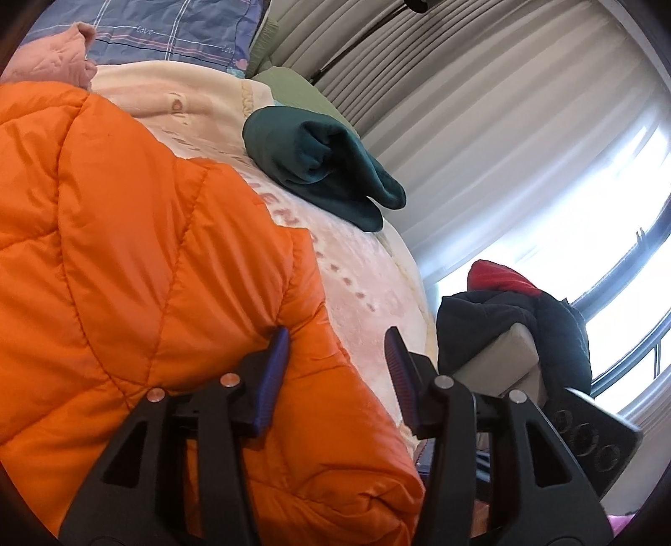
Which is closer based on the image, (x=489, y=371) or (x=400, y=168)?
(x=489, y=371)

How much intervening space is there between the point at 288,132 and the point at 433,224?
0.88m

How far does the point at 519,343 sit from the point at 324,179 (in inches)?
19.18

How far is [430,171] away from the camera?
1022mm

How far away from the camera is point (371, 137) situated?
41.58 inches

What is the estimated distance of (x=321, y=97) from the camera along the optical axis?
0.91 m

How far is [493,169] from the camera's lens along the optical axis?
892 millimetres

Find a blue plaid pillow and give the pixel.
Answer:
[167, 30]

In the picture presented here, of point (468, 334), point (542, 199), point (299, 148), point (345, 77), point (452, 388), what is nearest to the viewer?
point (452, 388)

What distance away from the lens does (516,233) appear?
2.887 ft

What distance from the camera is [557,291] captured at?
743mm

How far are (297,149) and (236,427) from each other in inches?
13.28

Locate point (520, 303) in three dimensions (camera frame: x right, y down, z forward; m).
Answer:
(0.467, 0.094, 0.530)

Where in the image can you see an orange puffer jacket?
(125, 251)

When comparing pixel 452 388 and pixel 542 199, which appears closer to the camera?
pixel 452 388

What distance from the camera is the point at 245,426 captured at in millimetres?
63

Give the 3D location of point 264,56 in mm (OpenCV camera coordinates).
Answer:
(-383, -1112, 988)

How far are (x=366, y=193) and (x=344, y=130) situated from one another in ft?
0.41

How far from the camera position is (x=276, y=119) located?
13.90 inches

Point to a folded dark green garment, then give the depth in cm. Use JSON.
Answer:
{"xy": [318, 164], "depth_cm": 35.4}
